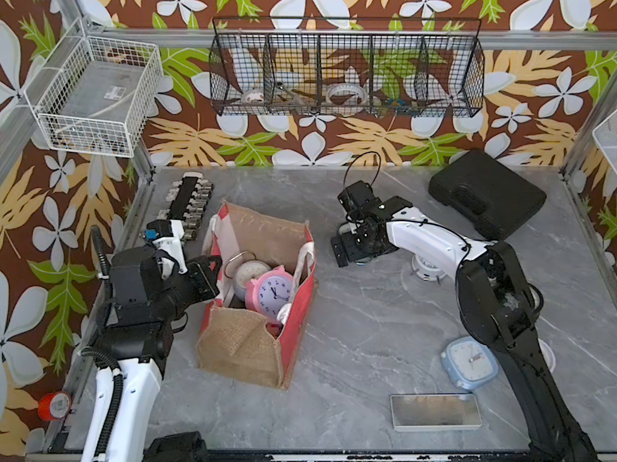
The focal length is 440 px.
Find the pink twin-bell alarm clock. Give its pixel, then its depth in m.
(265, 294), 0.846 m
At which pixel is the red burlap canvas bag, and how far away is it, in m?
(234, 340), 0.760 m
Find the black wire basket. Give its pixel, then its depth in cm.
(269, 67), 98.0 cm
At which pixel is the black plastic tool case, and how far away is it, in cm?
(507, 194), 111.7 cm
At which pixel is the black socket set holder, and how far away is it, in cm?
(186, 202), 113.5 cm
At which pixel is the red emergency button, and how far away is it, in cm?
(48, 408), 82.0 cm
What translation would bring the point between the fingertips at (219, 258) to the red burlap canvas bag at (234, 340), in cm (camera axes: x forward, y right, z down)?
-3.4, 3.4, 13.8
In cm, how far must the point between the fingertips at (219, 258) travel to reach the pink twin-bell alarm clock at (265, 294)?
11.6
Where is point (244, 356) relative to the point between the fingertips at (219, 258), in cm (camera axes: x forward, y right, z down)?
-5.8, 5.6, 15.7
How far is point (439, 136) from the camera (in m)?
1.181
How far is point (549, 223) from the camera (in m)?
1.124
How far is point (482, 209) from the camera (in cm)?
107.7
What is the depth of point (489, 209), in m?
1.070
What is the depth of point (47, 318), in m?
0.834
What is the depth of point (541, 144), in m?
1.206
